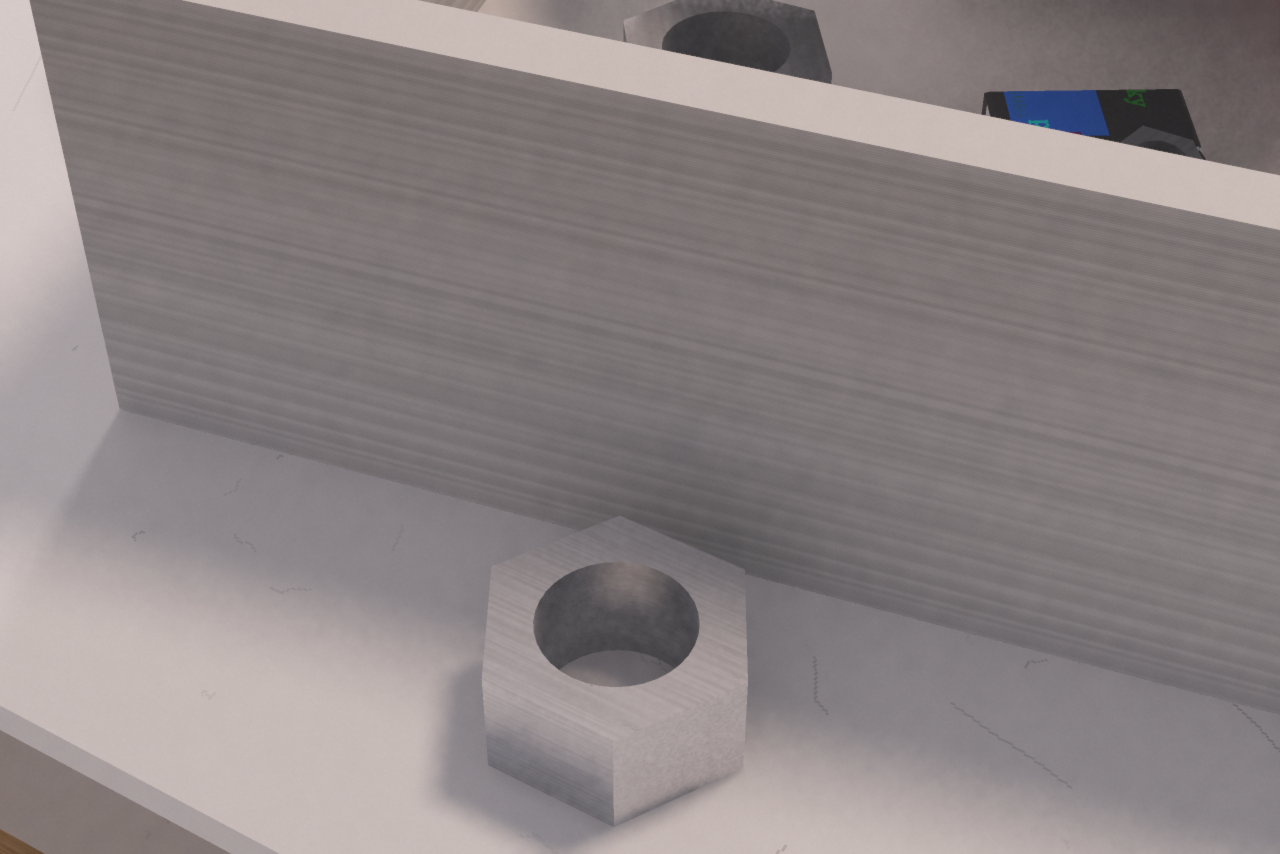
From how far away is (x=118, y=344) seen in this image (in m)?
0.313

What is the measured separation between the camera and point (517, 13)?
1.297 ft

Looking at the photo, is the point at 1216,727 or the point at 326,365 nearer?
the point at 1216,727

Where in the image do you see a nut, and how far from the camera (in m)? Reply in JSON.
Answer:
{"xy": [616, 729], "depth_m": 0.258}

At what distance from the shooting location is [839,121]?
0.248 metres

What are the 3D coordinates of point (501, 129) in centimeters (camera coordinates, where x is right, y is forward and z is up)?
(-1.7, 26.2, 3.6)

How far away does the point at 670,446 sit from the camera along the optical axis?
288 mm

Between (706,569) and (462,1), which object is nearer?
(706,569)

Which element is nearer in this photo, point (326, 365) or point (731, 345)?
point (731, 345)

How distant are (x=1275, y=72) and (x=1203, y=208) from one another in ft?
0.521

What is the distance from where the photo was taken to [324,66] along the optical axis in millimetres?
265

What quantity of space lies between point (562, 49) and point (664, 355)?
0.138ft

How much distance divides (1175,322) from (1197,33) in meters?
0.161

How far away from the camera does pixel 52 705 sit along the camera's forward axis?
28.2cm

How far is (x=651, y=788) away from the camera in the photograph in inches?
10.51

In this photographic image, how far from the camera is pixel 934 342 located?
0.854ft

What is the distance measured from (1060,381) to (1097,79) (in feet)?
0.452

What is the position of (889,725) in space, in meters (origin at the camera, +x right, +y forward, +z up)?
(0.032, 0.280, -0.038)
